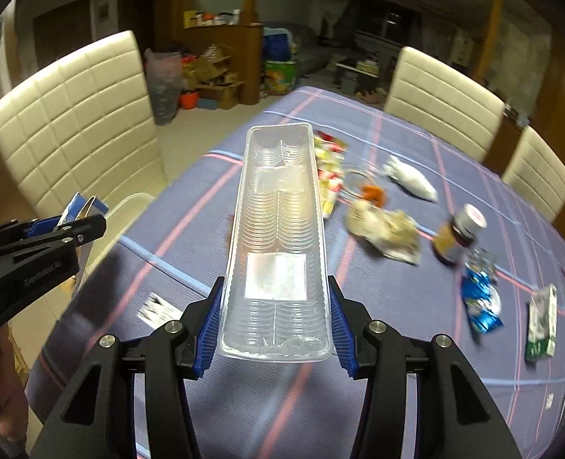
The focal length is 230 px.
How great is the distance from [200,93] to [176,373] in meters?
2.477

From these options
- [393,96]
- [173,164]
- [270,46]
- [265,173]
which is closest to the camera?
[265,173]

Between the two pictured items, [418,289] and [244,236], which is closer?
[244,236]

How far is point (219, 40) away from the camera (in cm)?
163.0

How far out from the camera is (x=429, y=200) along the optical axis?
0.965ft

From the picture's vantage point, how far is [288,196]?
0.508 ft

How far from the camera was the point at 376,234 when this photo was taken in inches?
8.21

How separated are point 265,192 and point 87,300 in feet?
0.646

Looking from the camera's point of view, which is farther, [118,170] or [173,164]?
[173,164]

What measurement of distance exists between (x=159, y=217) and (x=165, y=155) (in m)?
1.577

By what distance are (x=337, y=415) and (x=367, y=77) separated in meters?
3.454

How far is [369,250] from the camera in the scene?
8.99 inches

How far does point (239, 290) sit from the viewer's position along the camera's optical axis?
12.2cm

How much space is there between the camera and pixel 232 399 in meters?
0.132

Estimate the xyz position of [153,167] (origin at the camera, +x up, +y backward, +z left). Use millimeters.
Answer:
(178, -575, 370)

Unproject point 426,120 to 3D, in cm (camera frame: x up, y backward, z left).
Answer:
(35.0, -58.1, -46.9)

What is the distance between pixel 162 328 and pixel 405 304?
207mm

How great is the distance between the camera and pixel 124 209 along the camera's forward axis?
1.382 ft

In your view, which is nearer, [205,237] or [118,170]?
[205,237]

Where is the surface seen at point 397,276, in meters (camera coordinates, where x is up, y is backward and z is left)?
(-0.048, -0.212, -0.117)

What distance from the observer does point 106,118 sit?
0.368 meters

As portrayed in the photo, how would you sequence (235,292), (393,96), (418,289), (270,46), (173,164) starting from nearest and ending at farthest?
(235,292) → (418,289) → (393,96) → (173,164) → (270,46)

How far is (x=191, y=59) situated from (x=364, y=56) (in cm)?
410.4
